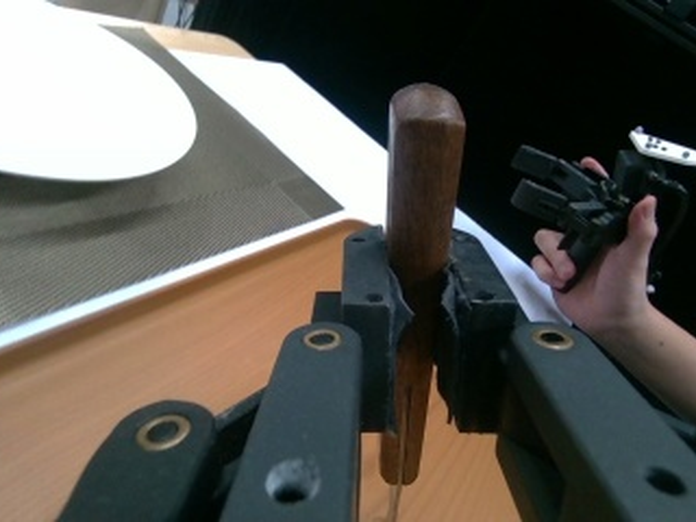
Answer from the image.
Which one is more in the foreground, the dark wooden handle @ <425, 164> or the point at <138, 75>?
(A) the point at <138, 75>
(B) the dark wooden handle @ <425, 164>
(B) the dark wooden handle @ <425, 164>

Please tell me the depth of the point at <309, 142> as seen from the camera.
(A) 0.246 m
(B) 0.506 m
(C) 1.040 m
(B) 0.506 m

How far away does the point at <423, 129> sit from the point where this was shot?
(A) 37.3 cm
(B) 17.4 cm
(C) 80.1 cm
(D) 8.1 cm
(D) 8.1 cm

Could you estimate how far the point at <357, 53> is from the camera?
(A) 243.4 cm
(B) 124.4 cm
(B) 124.4 cm

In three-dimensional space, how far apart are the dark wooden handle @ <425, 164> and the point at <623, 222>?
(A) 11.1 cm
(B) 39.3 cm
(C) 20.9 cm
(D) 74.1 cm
(B) 39.3 cm

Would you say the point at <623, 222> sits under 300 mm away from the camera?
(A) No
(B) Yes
(A) No

